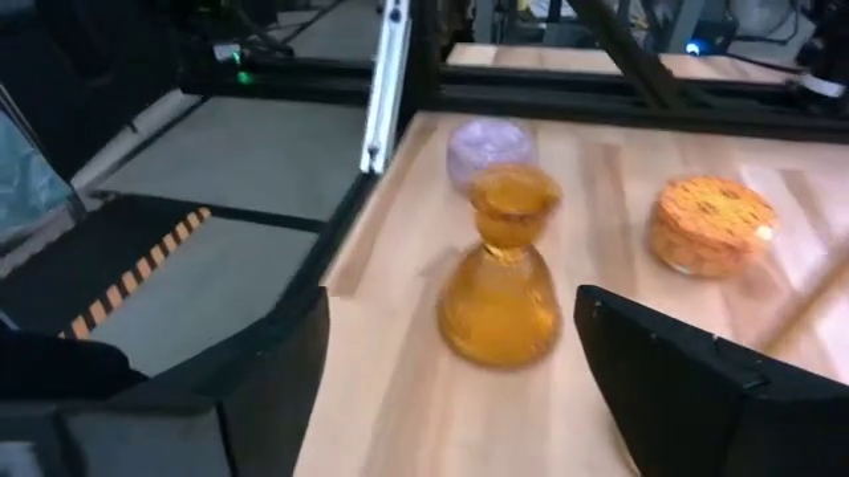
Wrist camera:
Q: Splitting the image down the middle and listing items per half, on which half's list, left or right, does the orange patterned round candle @ (711, 229) appear?
A: right
Q: For a loop over y counting down from height-1 in top-left-origin pixel coordinates, which is reached first, the orange patterned round candle @ (711, 229) or the lilac glittery jar candle @ (491, 141)?
A: the orange patterned round candle
Q: In the horizontal range covered by the lilac glittery jar candle @ (491, 141) and the orange patterned round candle @ (711, 229), is the orange patterned round candle @ (711, 229) at the right or left end?
A: right
